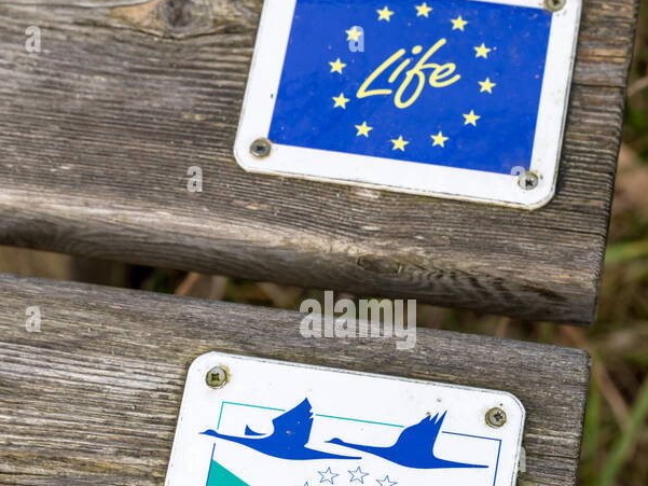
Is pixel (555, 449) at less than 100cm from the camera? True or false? true
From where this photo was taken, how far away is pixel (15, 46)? Around 56.2cm.
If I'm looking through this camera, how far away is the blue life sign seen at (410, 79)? Somewhere near 54.3cm.
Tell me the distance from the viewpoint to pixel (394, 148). About 53.7cm.
